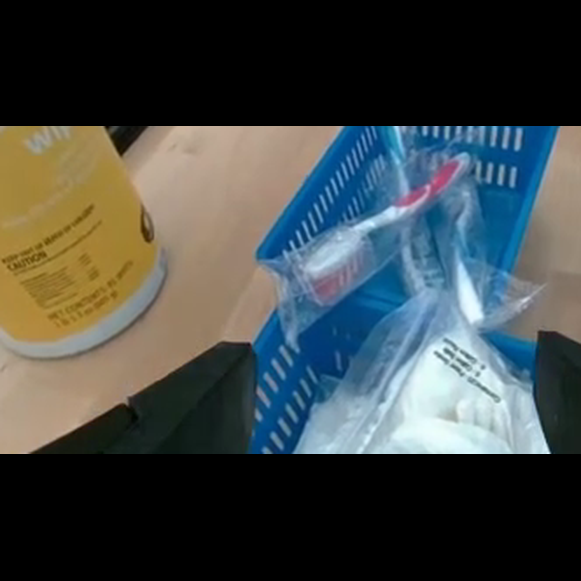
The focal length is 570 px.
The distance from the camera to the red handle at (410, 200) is 28.1 centimetres.
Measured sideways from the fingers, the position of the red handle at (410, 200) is 2.4 centimetres to the right.
